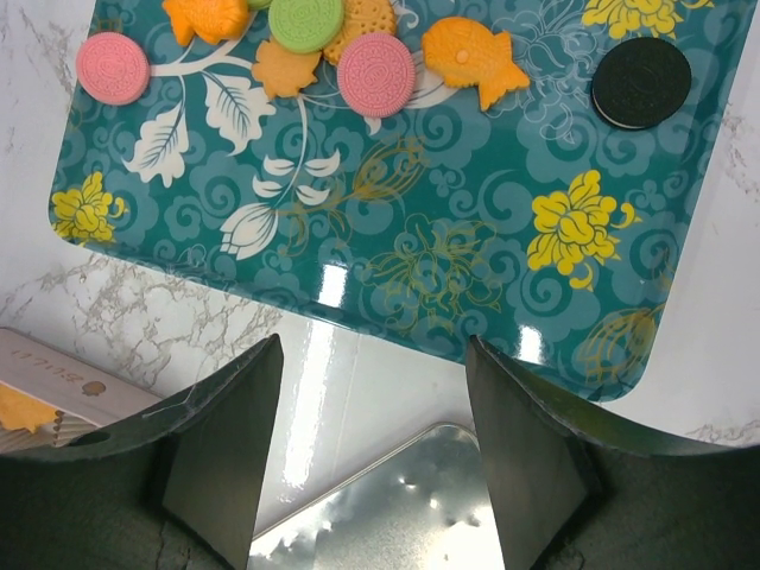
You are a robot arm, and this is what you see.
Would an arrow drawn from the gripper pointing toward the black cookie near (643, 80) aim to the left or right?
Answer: right
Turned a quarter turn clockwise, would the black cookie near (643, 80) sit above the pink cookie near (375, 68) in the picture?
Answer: no
